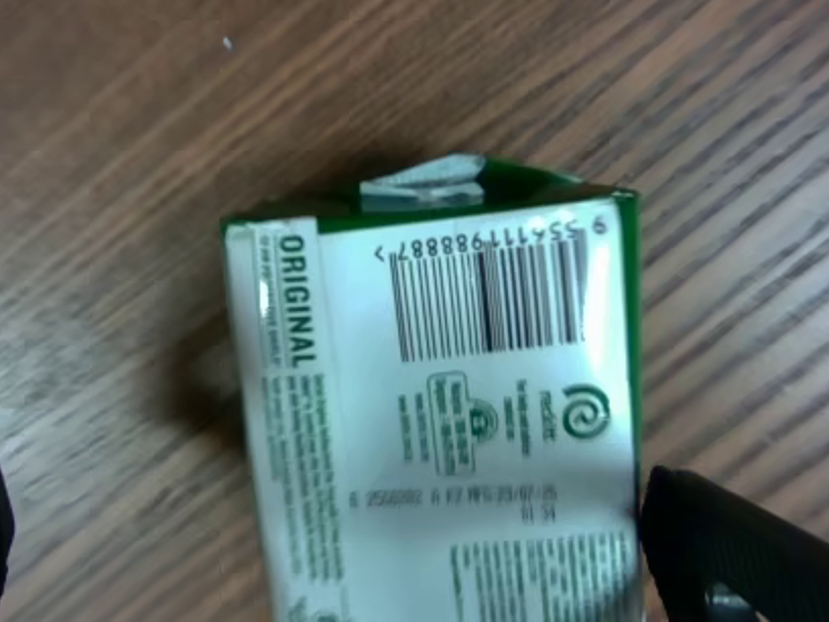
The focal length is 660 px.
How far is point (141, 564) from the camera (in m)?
0.126
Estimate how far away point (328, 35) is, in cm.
11.0
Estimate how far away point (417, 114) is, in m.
0.111
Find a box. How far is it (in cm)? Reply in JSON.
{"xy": [433, 287], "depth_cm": 8.3}
